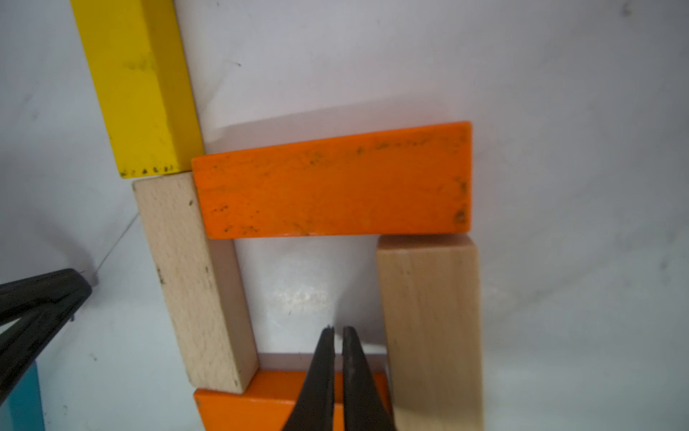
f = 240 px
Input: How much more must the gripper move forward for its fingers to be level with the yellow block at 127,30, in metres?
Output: That'd be 0.031 metres.
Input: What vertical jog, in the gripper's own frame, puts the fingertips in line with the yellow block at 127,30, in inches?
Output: Move 4.0 inches up.
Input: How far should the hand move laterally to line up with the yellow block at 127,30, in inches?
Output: Best guess: 2.7 inches left.
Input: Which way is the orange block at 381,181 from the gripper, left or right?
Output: My answer: right.
